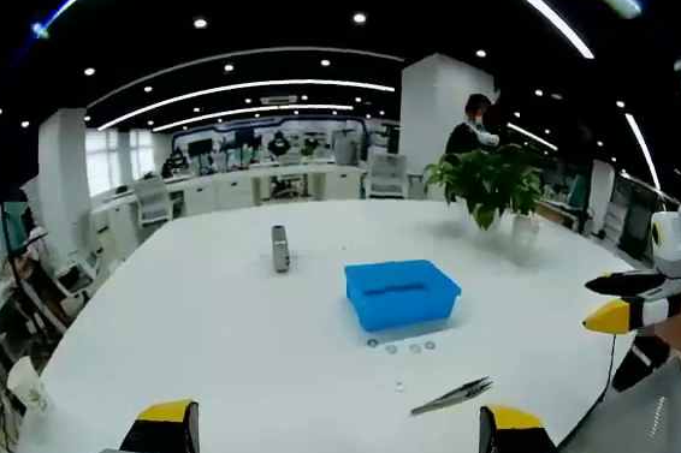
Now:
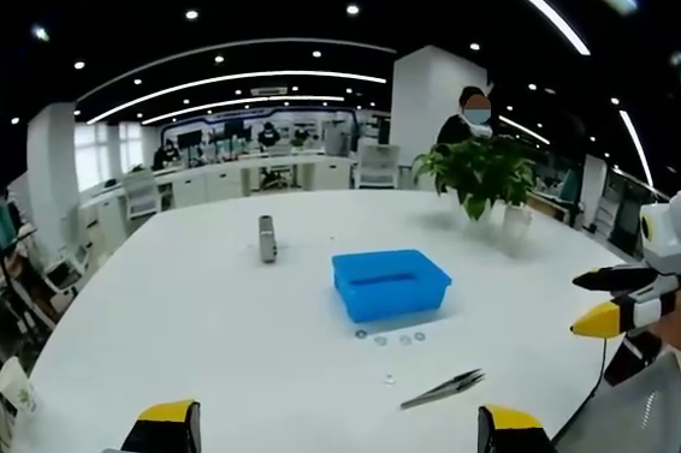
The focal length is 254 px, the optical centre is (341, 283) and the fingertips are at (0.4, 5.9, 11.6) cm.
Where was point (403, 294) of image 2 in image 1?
[414, 304]
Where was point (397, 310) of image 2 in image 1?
[408, 320]
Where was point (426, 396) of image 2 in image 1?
[435, 403]
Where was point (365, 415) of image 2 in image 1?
[374, 421]
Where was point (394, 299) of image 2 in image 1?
[404, 309]
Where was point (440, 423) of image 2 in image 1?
[449, 430]
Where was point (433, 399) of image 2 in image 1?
[442, 406]
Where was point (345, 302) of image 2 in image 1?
[357, 311]
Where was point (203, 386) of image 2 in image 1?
[210, 391]
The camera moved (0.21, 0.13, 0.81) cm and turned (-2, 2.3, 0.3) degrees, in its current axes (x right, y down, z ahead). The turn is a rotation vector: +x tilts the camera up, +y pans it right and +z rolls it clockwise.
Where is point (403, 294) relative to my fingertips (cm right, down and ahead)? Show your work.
In image 1: (414, 304)
Lens distortion: small
Without the rotation = (414, 304) rotated by (2, -2.3, -0.3) degrees = (403, 295)
Parallax in y = 295 - 294 = 1 px, too small to triangulate
Estimated depth ~ 35.3 cm
Right of the camera = (x - centre x) * depth / focal length = (403 - 341) * 35.3 / 254 = 8.6 cm
Down from the camera = (y - centre y) * depth / focal length = (294 - 283) * 35.3 / 254 = 1.5 cm
From the fingertips = (right, down, depth) - fingertips = (8.6, 1.5, 35.3) - (0.4, 5.9, 11.6) = (8.2, -4.4, 23.7) cm
Between the fingers? no
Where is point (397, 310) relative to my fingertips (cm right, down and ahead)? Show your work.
In image 1: (408, 320)
Lens distortion: small
Without the rotation = (408, 320) rotated by (2, -2.3, -0.3) degrees = (397, 310)
Parallax in x = 397 - 397 = 0 px, too small to triangulate
Estimated depth ~ 36.9 cm
Right of the camera = (x - centre x) * depth / focal length = (397 - 341) * 36.9 / 254 = 8.1 cm
Down from the camera = (y - centre y) * depth / focal length = (310 - 283) * 36.9 / 254 = 3.9 cm
From the fingertips = (right, down, depth) - fingertips = (8.1, 3.9, 36.9) - (0.4, 5.9, 11.6) = (7.7, -2.0, 25.3) cm
Between the fingers? no
